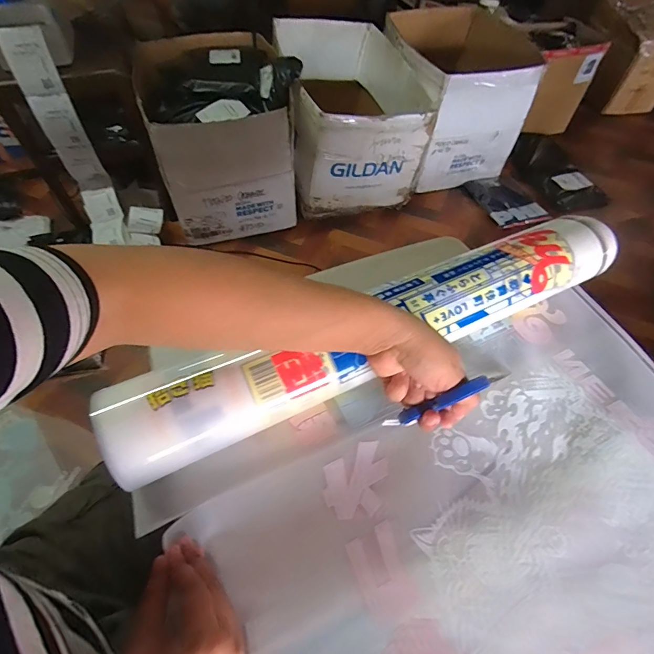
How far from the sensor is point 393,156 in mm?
1314

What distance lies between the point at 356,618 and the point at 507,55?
6.607 feet

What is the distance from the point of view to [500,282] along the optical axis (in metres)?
0.437

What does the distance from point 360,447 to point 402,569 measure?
0.365 feet

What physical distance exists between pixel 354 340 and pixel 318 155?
108.6 cm

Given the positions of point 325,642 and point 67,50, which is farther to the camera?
point 67,50

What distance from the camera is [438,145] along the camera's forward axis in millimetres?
1415

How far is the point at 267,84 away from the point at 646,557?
142.3 centimetres

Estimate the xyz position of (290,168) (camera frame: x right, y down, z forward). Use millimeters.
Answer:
(-120, -522, 1269)

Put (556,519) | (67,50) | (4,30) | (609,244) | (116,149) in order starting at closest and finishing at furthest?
(556,519) → (609,244) → (4,30) → (67,50) → (116,149)

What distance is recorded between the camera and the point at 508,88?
1295 mm

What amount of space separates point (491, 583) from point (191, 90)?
4.668 feet

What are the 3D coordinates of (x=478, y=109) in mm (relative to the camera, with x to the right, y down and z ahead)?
(526, -753, 1334)

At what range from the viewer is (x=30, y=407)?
3.485 ft

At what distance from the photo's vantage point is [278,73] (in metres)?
1.180

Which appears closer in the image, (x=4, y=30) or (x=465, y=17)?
(x=4, y=30)

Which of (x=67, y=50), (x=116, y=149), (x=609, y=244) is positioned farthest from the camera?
(x=116, y=149)

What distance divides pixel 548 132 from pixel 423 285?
182.5cm

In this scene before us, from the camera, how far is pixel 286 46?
4.843 ft

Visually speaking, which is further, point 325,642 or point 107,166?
point 107,166

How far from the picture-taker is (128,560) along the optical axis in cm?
44.0

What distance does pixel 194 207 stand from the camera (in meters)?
1.242

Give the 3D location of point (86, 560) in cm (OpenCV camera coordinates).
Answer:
(-27.0, 26.3, 43.3)
